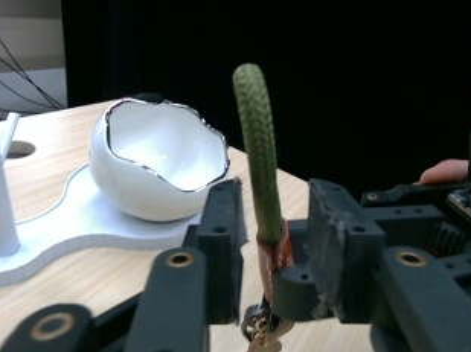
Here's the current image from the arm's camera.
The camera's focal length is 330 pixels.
Input: How wide is the white bowl at column 159, row 160 from the gripper's point of view? Use inches. Round it. Tell me briefly.
Output: My estimate is 5 in.
Input: If I'm looking through this camera, how far away is the white bowl at column 159, row 160? Use inches. Round it. Tell me briefly.
Output: It's 14 in away.
